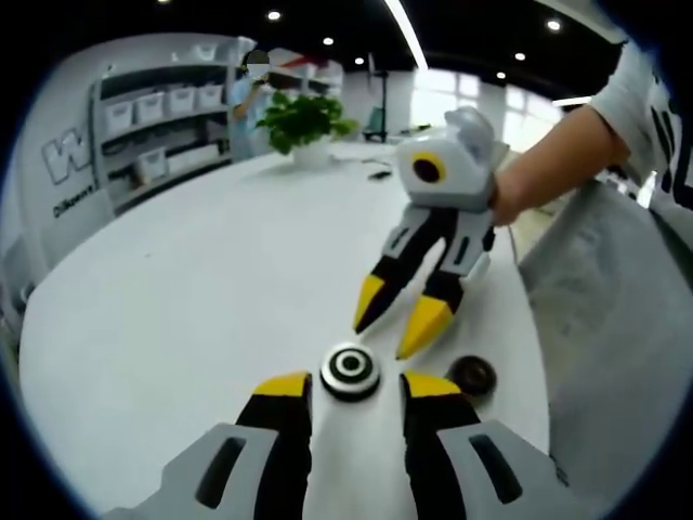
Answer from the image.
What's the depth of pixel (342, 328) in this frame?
Approx. 20.3 centimeters.
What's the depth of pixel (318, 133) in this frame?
Approx. 67.8 centimeters.
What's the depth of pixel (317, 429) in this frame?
Approx. 12.5 centimeters.
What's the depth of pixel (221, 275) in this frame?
Approx. 26.0 centimeters.
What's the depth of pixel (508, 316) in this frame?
Approx. 20.8 centimeters.
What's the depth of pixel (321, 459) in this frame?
Approx. 10.7 centimeters.
